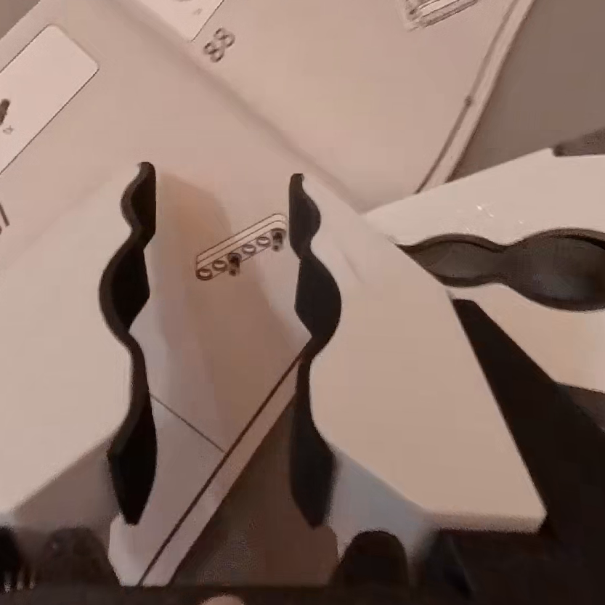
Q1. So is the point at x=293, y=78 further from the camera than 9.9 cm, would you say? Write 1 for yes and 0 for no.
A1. 1

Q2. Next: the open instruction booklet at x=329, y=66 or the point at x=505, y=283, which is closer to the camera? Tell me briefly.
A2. That would be the point at x=505, y=283.

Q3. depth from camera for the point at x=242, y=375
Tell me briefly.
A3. Close to 17.8 cm.

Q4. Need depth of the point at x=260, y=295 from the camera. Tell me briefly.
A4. 18.1 cm, roughly.

